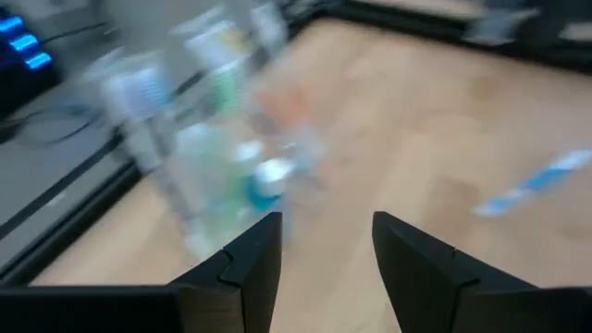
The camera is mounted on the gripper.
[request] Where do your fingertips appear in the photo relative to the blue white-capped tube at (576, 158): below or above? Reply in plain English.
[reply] The fingertips appear below the blue white-capped tube at (576, 158) in the photo.
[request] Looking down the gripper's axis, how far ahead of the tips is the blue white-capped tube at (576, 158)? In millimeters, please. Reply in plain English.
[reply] The fingertips would draw even with the blue white-capped tube at (576, 158) after a forward move of 224 mm.
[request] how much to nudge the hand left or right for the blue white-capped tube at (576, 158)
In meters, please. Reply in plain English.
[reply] The lateral move that lines the hand up with the blue white-capped tube at (576, 158) is 0.304 m right.
